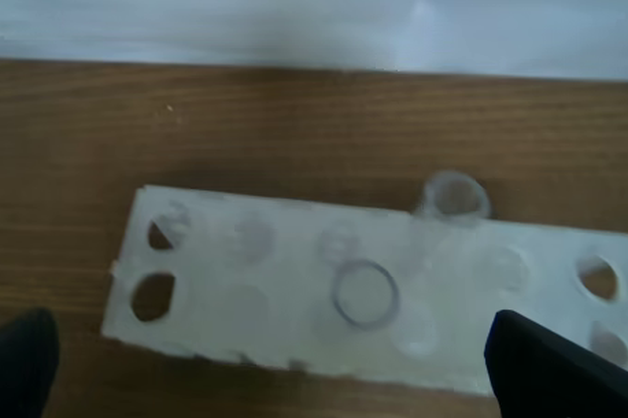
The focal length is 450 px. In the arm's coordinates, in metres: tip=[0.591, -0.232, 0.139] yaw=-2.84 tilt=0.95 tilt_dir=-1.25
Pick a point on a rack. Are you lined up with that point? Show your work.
Rack: at (279, 321)
Spot straight below the gripper: (273, 361)
Gap right in the picture ≈ 0.002 m
Gap up in the picture ≈ 0.013 m
Picture right, in the arm's axes = (cos(yaw), sin(yaw)) = (cos(-2.84), sin(-2.84)) = (-0.955, -0.297)
Picture up, in the arm's axes = (-sin(yaw), cos(yaw)) = (0.297, -0.955)
Move = gap right × picture right + gap up × picture up = 0.002 × (-0.955, -0.297) + 0.013 × (0.297, -0.955) = (0.002, -0.013) m
Goal = tip + move = (0.591, -0.232) + (0.002, -0.013) = (0.593, -0.245) m
Distance to move = √(0.002² + (-0.013)²) = 0.013 m
Lined up (within 0.02 m)? 0.013 < 0.02, so yes
